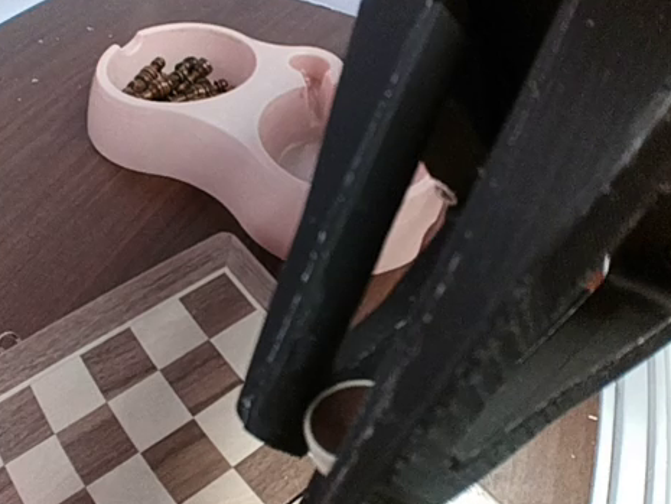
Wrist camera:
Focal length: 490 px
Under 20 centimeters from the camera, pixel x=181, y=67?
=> no
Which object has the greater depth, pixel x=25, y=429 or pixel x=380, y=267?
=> pixel x=380, y=267
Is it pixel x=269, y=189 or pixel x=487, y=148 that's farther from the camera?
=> pixel x=269, y=189
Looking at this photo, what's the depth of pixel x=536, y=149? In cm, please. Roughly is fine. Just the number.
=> 5
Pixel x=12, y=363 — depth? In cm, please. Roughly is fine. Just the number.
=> 21
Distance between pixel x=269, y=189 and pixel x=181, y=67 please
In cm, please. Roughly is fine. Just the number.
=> 18
